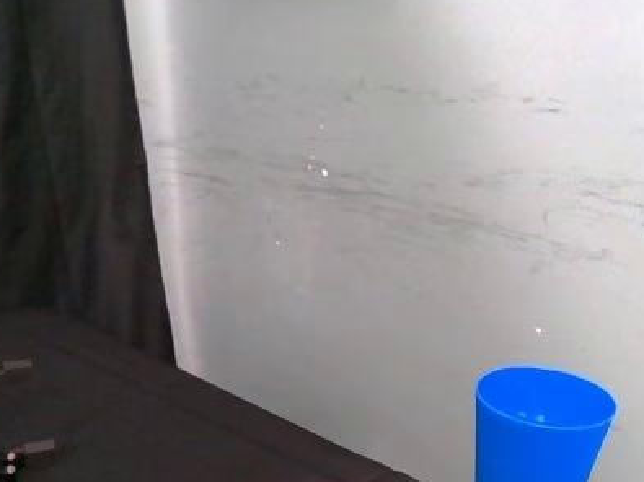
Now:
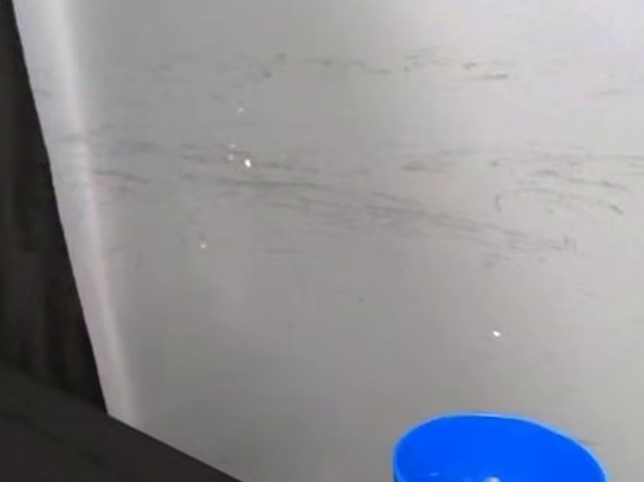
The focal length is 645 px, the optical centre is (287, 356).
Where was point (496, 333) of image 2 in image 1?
[538, 329]
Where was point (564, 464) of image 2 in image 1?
[587, 405]
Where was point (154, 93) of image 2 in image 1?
[242, 107]
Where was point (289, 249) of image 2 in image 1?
[357, 249]
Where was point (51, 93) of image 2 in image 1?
[148, 102]
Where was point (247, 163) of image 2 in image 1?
[323, 173]
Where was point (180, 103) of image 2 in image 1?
[266, 117]
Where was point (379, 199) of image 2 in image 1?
[440, 209]
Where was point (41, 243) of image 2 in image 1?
[134, 234]
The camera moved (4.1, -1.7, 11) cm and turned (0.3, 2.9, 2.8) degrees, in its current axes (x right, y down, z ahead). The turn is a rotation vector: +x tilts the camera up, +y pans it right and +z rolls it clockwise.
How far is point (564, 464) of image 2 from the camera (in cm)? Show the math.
In image 1: (587, 405)
Lens distortion: small
Without the rotation = (587, 405) rotated by (-0.3, -2.9, -2.8) degrees = (550, 394)
Shift in y = 394 - 464 = -70 px
Pixels from centre = 394 - 356 = 38 px
Depth = (focal length * move down - pixels from centre * move ahead) / shift = (645 * (-1.7) - 38 * 11) / (-70) = (-1096.5 - 418) / (-70) = -1514.5 / (-70) = 21.6 cm
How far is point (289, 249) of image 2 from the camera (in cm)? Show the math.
In image 1: (357, 249)
Lens distortion: small
Without the rotation = (357, 249) rotated by (-0.3, -2.9, -2.8) degrees = (319, 250)
Shift in x = 319 - 289 = 30 px
Pixels from centre = 319 - 287 = 32 px
Depth = (focal length * move right - pixels from centre * move ahead) / shift = (645 * 4.1 - 32 * 11) / 30 = (2644.5 - 352) / 30 = 2292.5 / 30 = 76.4 cm
